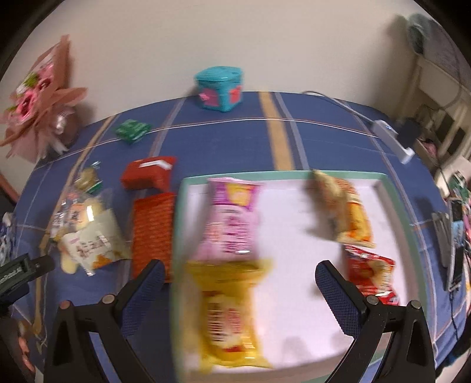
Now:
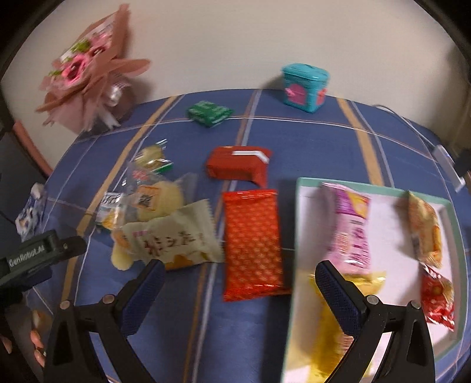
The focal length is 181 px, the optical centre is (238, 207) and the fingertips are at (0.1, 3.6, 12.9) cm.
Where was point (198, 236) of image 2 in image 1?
[111, 238]
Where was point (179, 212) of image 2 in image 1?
[95, 221]
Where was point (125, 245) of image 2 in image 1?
[67, 252]
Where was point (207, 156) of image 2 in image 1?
[123, 172]
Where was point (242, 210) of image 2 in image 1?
[144, 213]
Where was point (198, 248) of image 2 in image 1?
[112, 248]
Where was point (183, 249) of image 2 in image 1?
[101, 250]
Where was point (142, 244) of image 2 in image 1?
[75, 250]
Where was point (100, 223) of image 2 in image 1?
[53, 238]
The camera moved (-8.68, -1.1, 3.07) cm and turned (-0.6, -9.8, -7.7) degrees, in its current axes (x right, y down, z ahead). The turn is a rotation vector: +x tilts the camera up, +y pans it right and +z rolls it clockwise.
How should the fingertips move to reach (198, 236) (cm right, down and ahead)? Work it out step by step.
Same point in image 1: (111, 238)
Lens distortion: too large to triangulate
Depth ≈ 16.8 cm
Right of the camera = (x − centre x) × depth / focal length = (198 − 238) × 16.8 / 181 = -3.7 cm
Down from the camera = (y − centre y) × depth / focal length = (236 − 207) × 16.8 / 181 = 2.7 cm
From the fingertips = (right, down, depth) − fingertips = (-3.7, 2.7, 16.8) − (0.1, 3.6, 12.9) = (-3.8, -0.9, 3.9) cm
Between the fingers? no
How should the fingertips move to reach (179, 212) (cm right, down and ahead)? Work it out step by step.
Same point in image 1: (95, 221)
Lens distortion: too large to triangulate
Depth ≈ 16.1 cm
Right of the camera ≈ -5.4 cm
Down from the camera ≈ 0.5 cm
From the fingertips = (right, down, depth) − fingertips = (-5.4, 0.5, 16.1) − (0.1, 3.6, 12.9) = (-5.5, -3.1, 3.2) cm
Between the fingers? no
